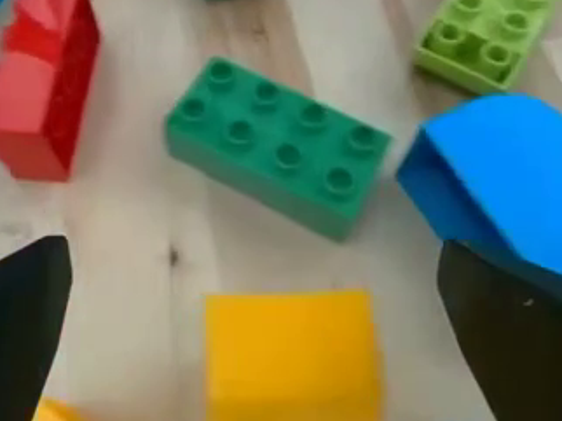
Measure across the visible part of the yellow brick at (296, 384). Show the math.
Physical span ≈ 3.3 cm
Edge pixels: (205, 384), (383, 384)
Span in the image = 383 - 205 = 178 px
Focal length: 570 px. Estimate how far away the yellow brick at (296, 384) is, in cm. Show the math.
Distance from the camera = focal length · physical span / span in the image = 570 · 3.3 / 178 = 10.6 cm
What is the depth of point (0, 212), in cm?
18.7
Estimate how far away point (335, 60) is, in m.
0.21
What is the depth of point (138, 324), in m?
0.17
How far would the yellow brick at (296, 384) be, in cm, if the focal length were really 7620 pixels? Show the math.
Distance from the camera = focal length · physical span / span in the image = 7620 · 3.3 / 178 = 141.3 cm
